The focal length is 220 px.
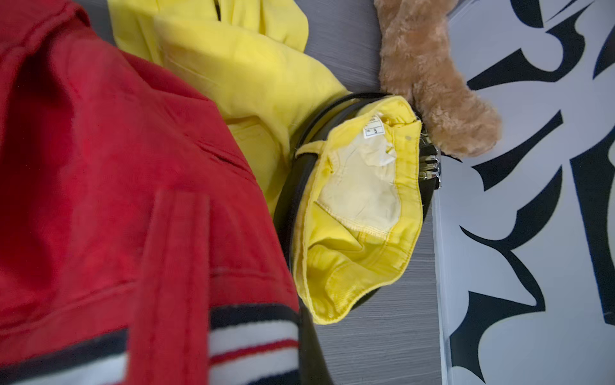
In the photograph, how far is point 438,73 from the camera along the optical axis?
10.44 inches

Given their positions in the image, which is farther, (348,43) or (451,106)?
(348,43)

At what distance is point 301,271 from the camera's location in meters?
0.18

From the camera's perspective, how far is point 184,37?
0.19 meters

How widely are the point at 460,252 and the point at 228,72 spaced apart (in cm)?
42.9

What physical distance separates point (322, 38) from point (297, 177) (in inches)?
9.36

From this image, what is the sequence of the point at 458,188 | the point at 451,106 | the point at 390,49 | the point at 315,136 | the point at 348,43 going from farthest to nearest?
the point at 458,188 > the point at 348,43 > the point at 390,49 > the point at 451,106 > the point at 315,136

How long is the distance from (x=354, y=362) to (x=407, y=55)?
367mm

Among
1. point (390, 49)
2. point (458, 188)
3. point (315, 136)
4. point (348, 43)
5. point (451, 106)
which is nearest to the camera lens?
point (315, 136)

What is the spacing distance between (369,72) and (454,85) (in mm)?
123

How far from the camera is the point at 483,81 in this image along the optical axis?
358 millimetres

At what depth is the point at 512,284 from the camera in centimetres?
30.2

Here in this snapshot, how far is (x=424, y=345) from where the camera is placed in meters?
0.29

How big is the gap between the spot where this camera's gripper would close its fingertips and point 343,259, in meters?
0.14

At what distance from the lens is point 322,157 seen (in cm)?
19.5

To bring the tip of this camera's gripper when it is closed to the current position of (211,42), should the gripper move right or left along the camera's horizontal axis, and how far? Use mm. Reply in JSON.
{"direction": "left", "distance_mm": 79}

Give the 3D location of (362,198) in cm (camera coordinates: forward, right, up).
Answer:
(27.8, 8.4, -0.6)

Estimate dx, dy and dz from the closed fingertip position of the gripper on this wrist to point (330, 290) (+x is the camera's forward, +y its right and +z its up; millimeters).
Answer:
(116, 32, -38)

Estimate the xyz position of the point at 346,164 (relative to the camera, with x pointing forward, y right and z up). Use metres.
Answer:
(0.274, 0.063, 0.035)

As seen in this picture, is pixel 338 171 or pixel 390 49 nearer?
pixel 338 171

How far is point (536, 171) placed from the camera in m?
0.29

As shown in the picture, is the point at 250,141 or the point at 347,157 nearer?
the point at 250,141

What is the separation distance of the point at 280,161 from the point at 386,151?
0.17 metres

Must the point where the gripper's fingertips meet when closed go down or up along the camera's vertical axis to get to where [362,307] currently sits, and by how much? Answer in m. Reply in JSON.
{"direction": "down", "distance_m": 0.086}

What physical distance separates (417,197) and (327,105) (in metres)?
0.17

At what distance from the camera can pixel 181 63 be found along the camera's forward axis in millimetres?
205

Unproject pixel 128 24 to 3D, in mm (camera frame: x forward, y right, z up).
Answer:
(228, -179, 168)
